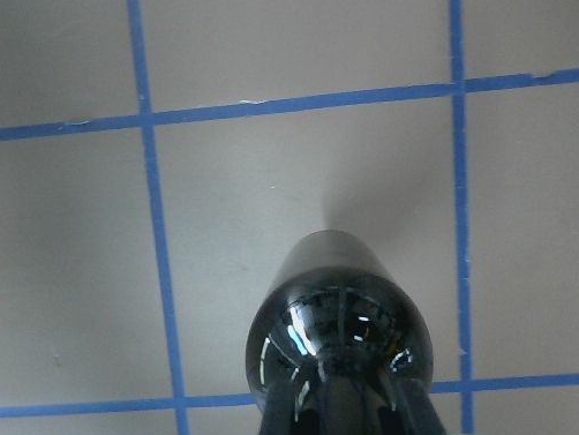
depth from camera for point (81, 225)
Give it in centimetres. Roughly is fine. Write numbers in words. -> Forty-four centimetres
Okay, point (376, 345) versus point (298, 142): which one's closer to the camera? -> Point (376, 345)
What's the distance to point (464, 420) from the camera position in centimetres? Roughly is fine. Write numbers in words. -> Forty-four centimetres
Where along the depth axis is point (32, 314), counting from the camera in centimetres? Roughly is fine. Write numbers in words. -> Forty-six centimetres
